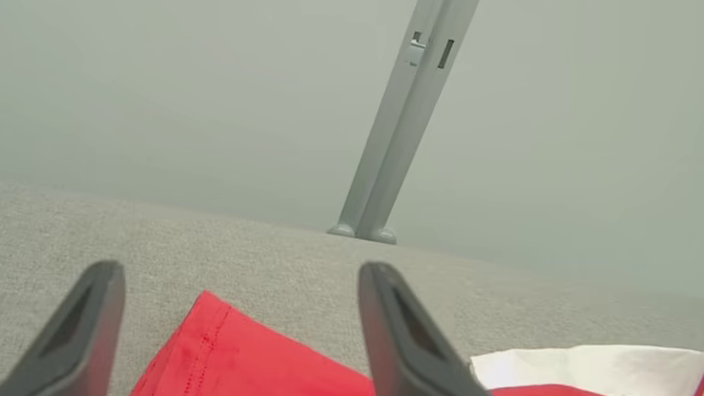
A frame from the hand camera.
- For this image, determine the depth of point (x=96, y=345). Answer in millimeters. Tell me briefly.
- 80 mm or so.
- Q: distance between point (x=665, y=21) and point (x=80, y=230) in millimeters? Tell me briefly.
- Around 762 mm, point to point.
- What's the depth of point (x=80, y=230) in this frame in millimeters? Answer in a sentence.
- It's 360 mm away.
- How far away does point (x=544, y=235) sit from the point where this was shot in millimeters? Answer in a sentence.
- It's 934 mm away.
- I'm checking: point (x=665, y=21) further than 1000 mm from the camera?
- no
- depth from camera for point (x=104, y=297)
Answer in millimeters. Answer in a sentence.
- The depth is 87 mm.
